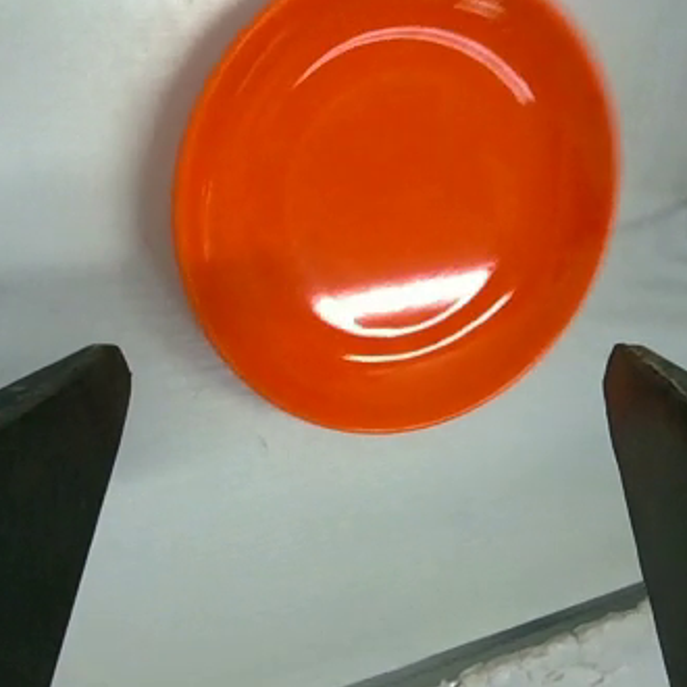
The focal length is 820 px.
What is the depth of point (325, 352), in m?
0.26
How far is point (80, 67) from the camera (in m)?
0.22
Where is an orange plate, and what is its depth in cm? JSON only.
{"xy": [398, 173], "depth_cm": 26.0}
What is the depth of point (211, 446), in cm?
25.9
